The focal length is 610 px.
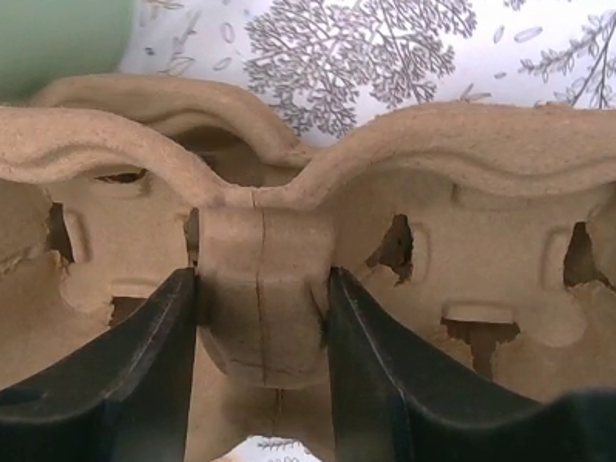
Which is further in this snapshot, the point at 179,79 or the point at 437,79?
the point at 437,79

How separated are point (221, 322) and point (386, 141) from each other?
56 mm

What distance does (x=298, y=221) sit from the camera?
0.13 meters

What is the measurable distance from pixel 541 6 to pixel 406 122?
0.402 ft

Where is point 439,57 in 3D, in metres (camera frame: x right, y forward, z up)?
(0.047, 0.220, 0.063)

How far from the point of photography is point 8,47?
17.2 cm

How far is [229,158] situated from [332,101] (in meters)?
0.06

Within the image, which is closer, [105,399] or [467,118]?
[105,399]

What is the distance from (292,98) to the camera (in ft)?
0.77

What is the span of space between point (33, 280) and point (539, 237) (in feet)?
0.48

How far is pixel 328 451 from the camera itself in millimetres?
158

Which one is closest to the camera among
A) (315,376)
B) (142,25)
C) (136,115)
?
(315,376)

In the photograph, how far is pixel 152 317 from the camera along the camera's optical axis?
0.11 m

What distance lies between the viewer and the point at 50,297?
0.19m

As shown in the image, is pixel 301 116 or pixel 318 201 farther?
pixel 301 116

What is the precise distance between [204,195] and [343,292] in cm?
3.6

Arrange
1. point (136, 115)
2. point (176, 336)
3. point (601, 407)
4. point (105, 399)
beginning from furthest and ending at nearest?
point (136, 115), point (176, 336), point (105, 399), point (601, 407)

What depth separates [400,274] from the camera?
0.553 ft

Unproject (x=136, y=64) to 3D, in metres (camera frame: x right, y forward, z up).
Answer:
(-0.070, 0.240, 0.068)

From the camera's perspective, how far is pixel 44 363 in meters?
0.18

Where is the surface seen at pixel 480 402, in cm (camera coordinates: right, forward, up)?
(2.0, 7.4, -2.0)

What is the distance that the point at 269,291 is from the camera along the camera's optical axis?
134mm

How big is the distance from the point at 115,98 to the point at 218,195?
2.72 inches
